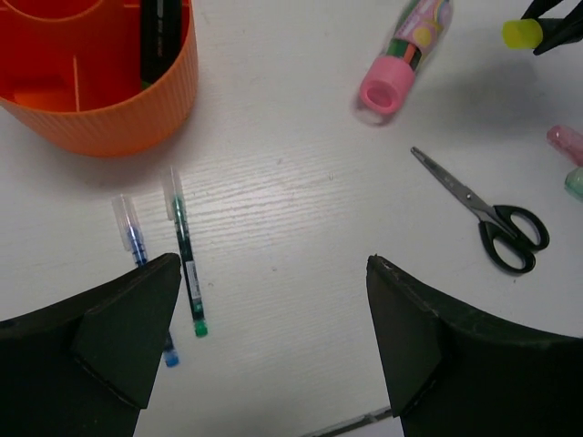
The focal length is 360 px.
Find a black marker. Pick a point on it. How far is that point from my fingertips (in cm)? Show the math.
Where the fingertips would meet: pixel (271, 262), depth ≈ 14.9 cm
Black marker: pixel (159, 41), depth ≈ 23.3 cm
Ahead = object depth - fingertip depth = 23.3 - 14.9 = 8.4 cm
Right of the fingertips ≈ -7.7 cm
Down from the fingertips ≈ -13.5 cm
Straight-line distance = sqrt(ahead^2 + right^2 + down^2) = sqrt(8.4^2 + (-7.7)^2 + (-13.5)^2) = 17.7 cm
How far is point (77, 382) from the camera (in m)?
0.079
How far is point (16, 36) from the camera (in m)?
0.236
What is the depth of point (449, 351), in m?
0.073
